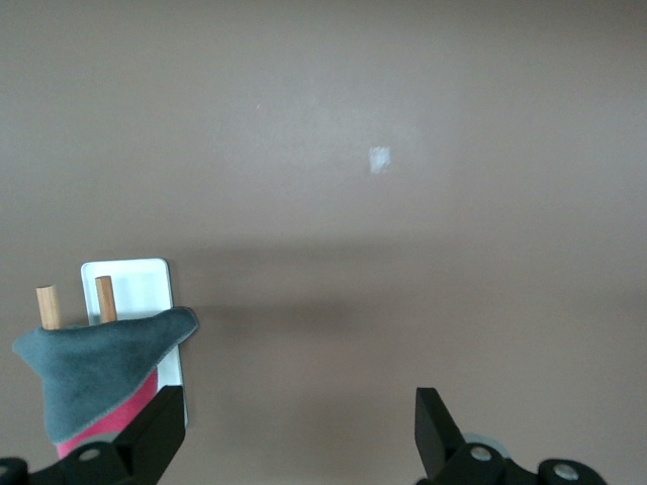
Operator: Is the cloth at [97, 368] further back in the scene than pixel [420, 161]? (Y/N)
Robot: N
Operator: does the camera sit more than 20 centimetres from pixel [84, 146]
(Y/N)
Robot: Y
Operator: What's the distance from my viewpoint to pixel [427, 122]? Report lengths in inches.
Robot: around 19.2 inches
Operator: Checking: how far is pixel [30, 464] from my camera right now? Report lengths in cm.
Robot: around 54.1 centimetres
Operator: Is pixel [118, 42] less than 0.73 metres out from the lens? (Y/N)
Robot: Y
